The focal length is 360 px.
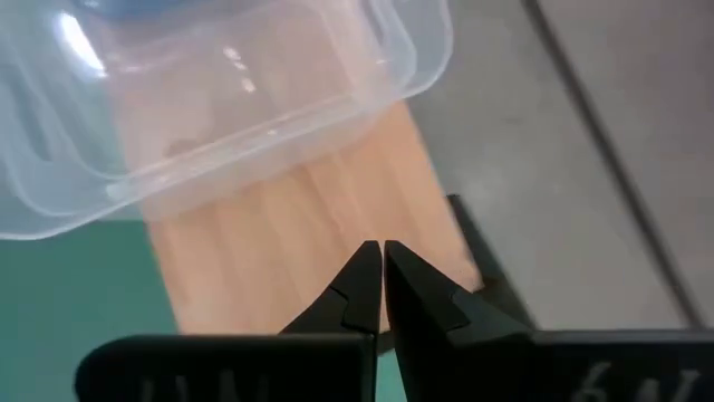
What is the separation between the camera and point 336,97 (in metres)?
0.276

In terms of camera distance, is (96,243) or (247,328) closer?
(247,328)

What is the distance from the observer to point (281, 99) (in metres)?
0.270

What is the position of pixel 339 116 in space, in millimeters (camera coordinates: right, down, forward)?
(-13, -62, 273)

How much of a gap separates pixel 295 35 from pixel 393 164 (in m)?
0.127

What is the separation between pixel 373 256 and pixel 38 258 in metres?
0.413

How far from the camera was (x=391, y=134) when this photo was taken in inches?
10.83

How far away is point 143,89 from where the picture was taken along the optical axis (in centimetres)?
25.8

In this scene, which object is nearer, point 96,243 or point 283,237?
point 283,237

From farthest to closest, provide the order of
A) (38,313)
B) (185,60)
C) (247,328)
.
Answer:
(38,313) → (185,60) → (247,328)

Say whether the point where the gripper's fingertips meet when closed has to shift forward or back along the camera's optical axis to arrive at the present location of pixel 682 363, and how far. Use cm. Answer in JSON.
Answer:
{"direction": "back", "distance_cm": 7.2}

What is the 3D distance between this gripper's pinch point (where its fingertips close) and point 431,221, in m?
0.161

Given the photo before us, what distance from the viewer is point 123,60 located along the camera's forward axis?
25.9 centimetres

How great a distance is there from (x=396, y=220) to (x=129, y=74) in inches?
8.57

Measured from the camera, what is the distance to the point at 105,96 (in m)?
0.255

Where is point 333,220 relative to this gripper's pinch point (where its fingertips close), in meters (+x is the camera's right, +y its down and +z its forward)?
(-0.027, -0.004, 0.147)

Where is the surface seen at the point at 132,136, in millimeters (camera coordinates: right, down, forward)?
(-156, -44, 251)

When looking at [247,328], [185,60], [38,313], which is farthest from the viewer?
[38,313]

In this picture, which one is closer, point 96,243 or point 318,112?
point 318,112

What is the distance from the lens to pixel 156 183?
0.809 ft

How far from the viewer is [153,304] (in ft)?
1.182

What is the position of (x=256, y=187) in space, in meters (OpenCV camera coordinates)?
(-0.070, -0.009, 0.255)

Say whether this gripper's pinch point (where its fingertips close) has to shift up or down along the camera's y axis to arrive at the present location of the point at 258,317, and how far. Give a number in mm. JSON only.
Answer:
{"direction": "down", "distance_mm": 58}

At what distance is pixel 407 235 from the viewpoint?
259mm

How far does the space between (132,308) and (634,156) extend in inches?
45.04

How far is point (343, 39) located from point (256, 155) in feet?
0.379

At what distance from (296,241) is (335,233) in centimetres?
2.7
